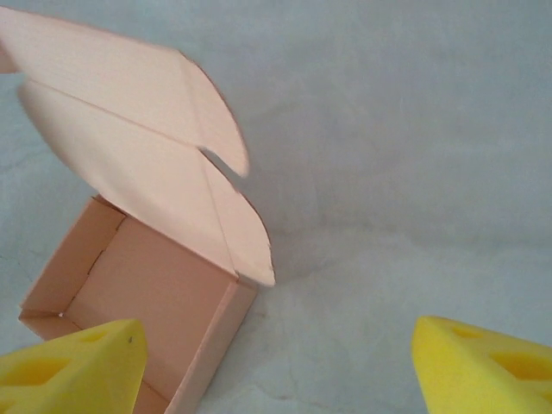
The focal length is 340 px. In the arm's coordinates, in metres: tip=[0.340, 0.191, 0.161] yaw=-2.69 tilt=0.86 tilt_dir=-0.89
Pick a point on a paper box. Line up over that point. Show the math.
Paper box: at (167, 250)
Going straight down, the gripper lands at: (333, 339)
Offset right in the picture ≈ -0.132 m
Offset up in the picture ≈ 0.070 m
Picture right, in the arm's axes = (cos(yaw), sin(yaw)) = (cos(-2.69), sin(-2.69)) = (-0.900, -0.436)
Picture up, in the arm's axes = (-sin(yaw), cos(yaw)) = (0.436, -0.900)
Move = offset right × picture right + offset up × picture up = -0.132 × (-0.900, -0.436) + 0.070 × (0.436, -0.900) = (0.149, -0.005) m
New position = tip + move = (0.340, 0.191) + (0.149, -0.005) = (0.489, 0.186) m
Length of the move = √(0.149² + (-0.005)²) = 0.149 m
Already lined up (within 0.02 m)? 0.149 ≥ 0.02, so no
